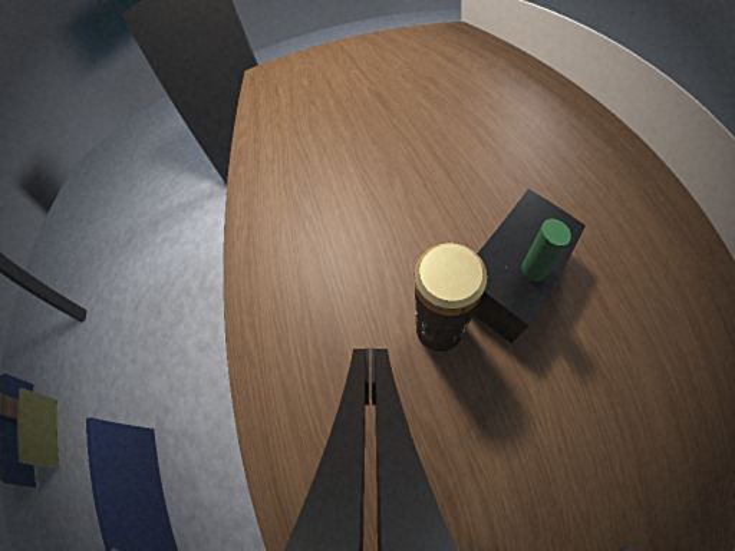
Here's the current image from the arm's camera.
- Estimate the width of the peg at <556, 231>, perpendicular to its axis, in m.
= 0.028
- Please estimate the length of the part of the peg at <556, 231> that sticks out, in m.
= 0.065
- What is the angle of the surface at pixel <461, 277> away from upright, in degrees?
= 90
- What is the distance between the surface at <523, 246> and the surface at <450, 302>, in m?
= 0.149
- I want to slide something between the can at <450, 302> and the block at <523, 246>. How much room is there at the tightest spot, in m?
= 0.012
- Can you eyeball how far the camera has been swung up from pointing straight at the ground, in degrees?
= 30
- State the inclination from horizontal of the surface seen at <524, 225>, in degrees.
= 0
